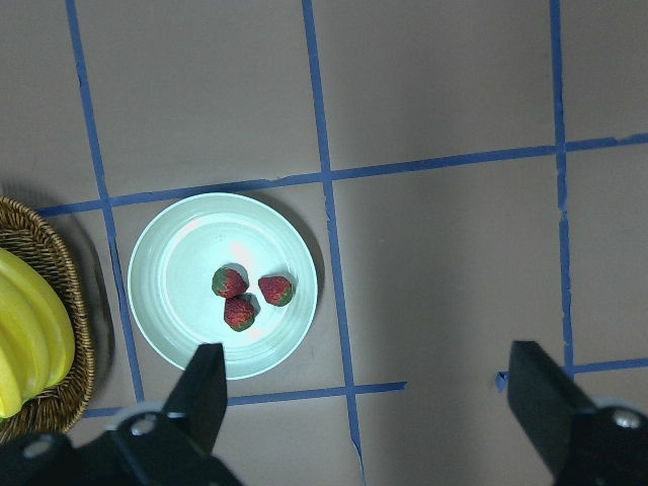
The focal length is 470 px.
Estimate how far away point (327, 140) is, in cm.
48.6
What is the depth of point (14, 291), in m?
0.455
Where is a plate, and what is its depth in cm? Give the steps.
Location: (208, 232)
Endpoints: (130, 264), (315, 304)
Size in the image = √((315 − 130)² + (304 − 264)²) = 189 px
Real size ≈ 19.6 cm
Depth = focal length × real size ÷ size in the image = 470 × 19.6 ÷ 189 = 48.7 cm
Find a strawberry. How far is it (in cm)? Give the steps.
Location: (277, 291)
Endpoints: (261, 291), (293, 291)
Size in the image = 293 − 261 = 32 px
Real size ≈ 3.2 cm
Depth = focal length × real size ÷ size in the image = 470 × 3.2 ÷ 32 = 47.0 cm
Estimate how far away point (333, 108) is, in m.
0.481
